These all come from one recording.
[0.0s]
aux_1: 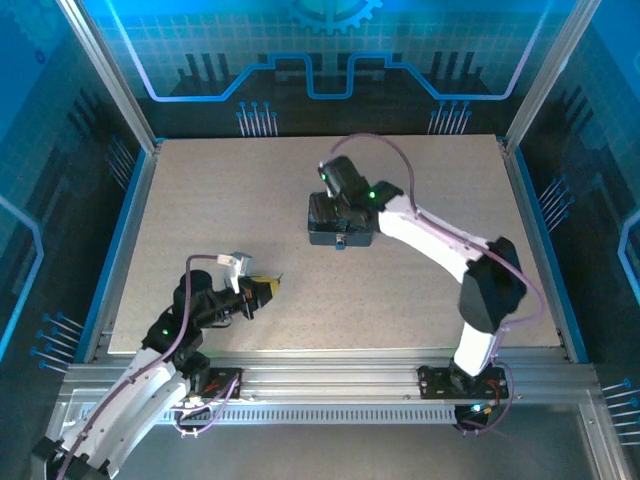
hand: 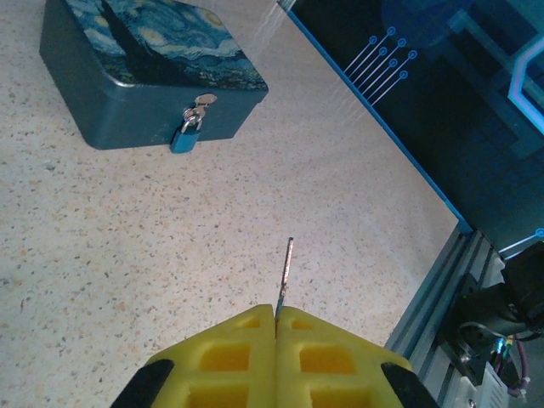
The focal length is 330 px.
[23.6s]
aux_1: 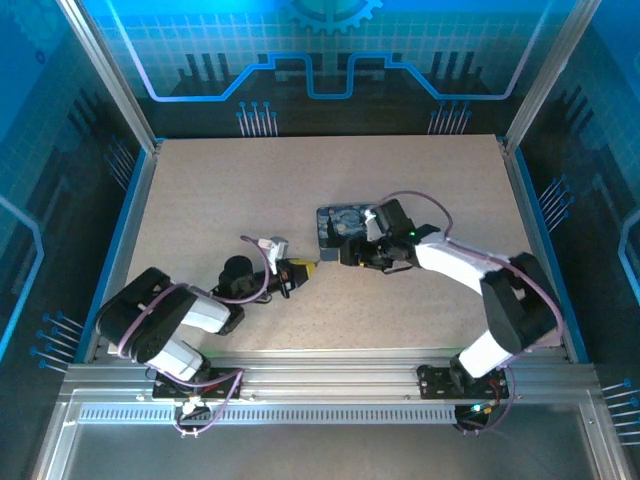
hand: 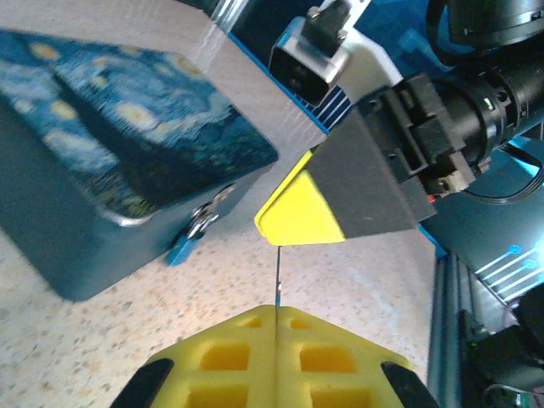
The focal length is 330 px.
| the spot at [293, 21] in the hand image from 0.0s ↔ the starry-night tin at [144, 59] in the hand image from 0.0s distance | 27.5 inches |
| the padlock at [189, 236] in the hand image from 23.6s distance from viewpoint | 8.6 inches |
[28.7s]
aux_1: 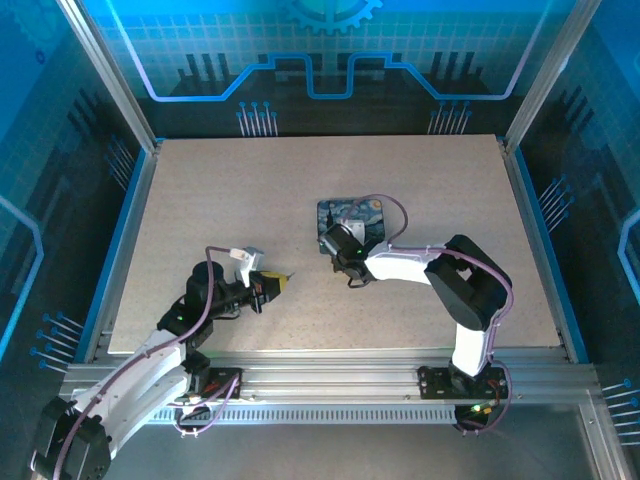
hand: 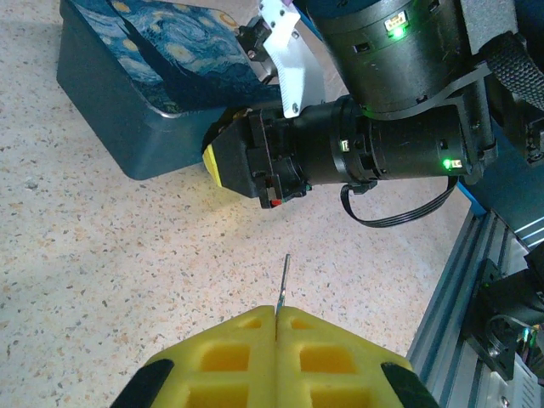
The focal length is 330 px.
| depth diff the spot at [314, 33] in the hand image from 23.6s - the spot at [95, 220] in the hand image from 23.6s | 1.6 inches |
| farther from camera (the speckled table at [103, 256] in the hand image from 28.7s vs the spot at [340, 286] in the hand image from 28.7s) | the spot at [340, 286] in the hand image from 28.7s |
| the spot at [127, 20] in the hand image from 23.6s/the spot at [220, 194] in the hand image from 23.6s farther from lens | the spot at [127, 20] in the hand image from 23.6s |
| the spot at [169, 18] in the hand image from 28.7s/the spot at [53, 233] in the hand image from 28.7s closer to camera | the spot at [53, 233] in the hand image from 28.7s |
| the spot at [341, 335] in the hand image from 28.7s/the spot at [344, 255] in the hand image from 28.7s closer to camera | the spot at [341, 335] in the hand image from 28.7s |
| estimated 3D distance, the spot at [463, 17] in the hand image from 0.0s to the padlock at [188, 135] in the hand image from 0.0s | 25.2 inches |
